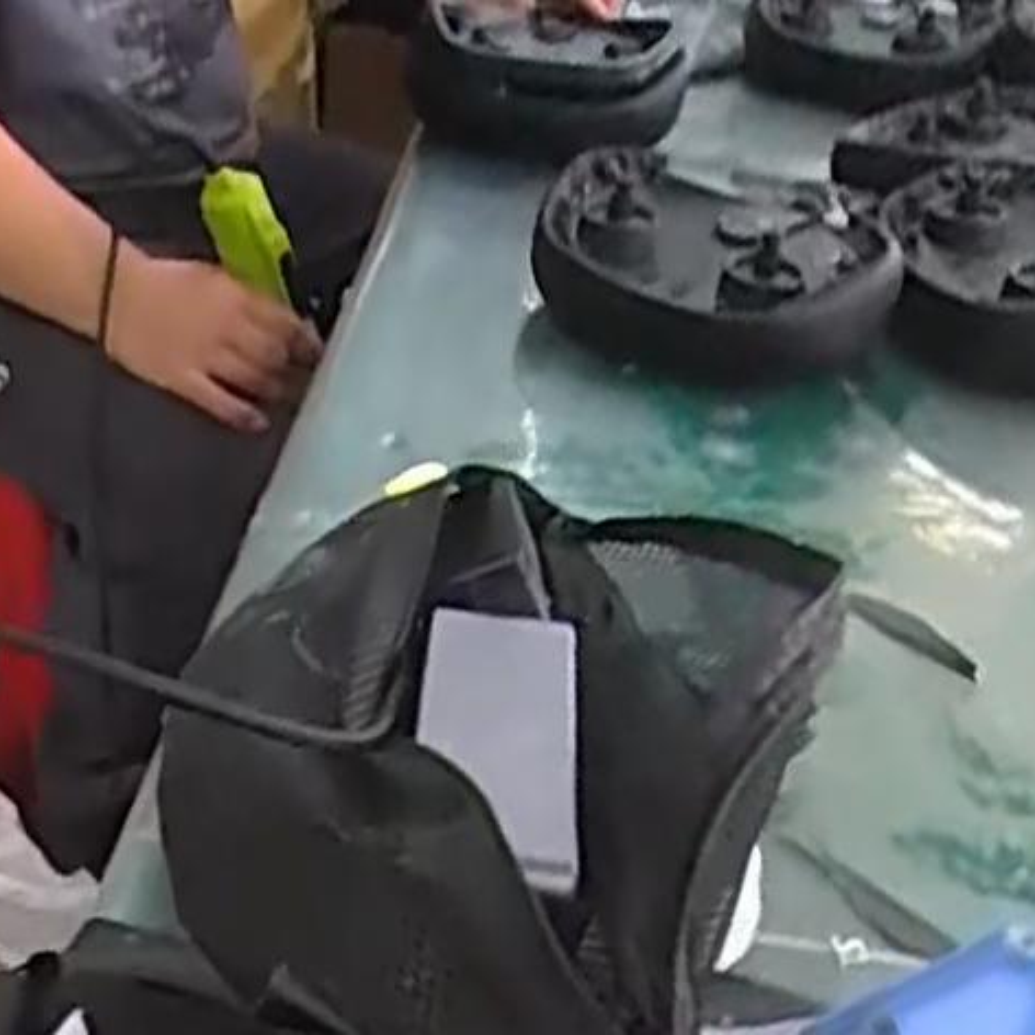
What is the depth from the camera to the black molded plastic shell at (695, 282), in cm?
88.3
